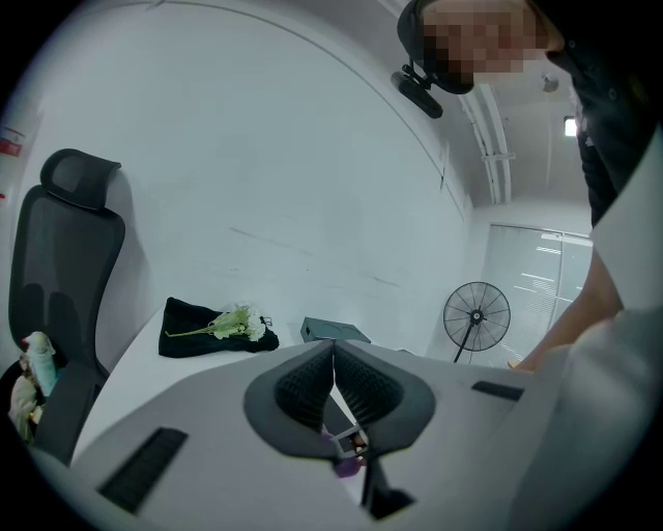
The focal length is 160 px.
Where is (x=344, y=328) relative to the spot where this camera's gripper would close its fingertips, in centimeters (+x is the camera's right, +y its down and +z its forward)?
(4.8, 21.1, 51.7)

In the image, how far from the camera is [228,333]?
1.187 ft

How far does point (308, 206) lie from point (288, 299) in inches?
15.13

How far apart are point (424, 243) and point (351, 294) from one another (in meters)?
0.767

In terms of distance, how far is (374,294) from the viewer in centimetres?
88.4

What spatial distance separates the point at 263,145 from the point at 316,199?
0.295m

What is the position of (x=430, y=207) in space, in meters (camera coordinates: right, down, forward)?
(0.805, -0.466, 1.103)

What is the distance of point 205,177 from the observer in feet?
1.306

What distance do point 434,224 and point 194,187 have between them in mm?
1557

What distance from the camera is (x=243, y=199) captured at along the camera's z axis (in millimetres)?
479

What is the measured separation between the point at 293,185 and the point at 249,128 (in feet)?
0.933

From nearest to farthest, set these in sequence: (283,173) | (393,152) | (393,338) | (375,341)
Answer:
(283,173)
(393,152)
(375,341)
(393,338)

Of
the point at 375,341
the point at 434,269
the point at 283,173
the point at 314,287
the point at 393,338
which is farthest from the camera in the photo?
the point at 434,269

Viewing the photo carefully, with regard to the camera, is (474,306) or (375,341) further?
(474,306)

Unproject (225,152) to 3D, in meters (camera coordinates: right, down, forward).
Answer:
(-0.367, -0.390, 0.410)

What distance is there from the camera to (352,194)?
70.3 cm

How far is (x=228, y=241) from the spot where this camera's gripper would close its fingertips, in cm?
53.2

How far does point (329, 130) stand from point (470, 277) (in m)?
2.428

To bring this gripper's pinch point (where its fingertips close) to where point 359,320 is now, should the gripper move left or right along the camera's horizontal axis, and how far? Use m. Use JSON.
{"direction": "right", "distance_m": 0.157}

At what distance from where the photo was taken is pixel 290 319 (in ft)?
2.098

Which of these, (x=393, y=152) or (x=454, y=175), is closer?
(x=393, y=152)

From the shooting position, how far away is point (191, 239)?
41.1 centimetres

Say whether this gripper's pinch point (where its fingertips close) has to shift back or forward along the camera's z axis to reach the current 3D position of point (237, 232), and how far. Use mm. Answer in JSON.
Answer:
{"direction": "forward", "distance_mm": 378}

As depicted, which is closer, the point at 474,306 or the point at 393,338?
the point at 393,338

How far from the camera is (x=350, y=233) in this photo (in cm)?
72.9

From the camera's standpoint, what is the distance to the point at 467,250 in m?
1.868

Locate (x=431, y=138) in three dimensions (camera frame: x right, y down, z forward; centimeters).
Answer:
(90.5, -114.7, 103.3)
